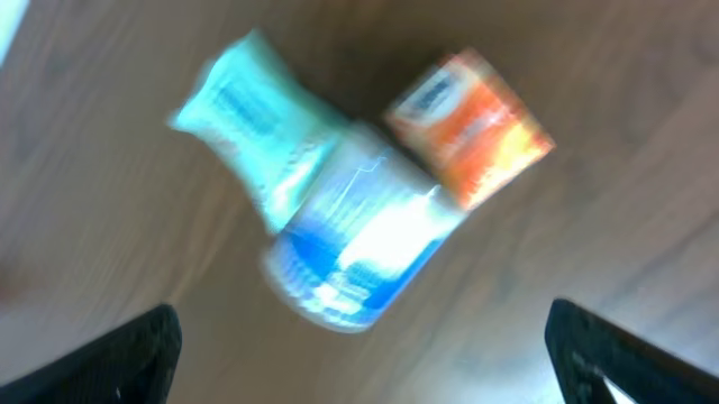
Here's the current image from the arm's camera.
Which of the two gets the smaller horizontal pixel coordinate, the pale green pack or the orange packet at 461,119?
the pale green pack
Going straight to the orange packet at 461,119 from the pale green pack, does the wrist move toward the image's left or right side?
right
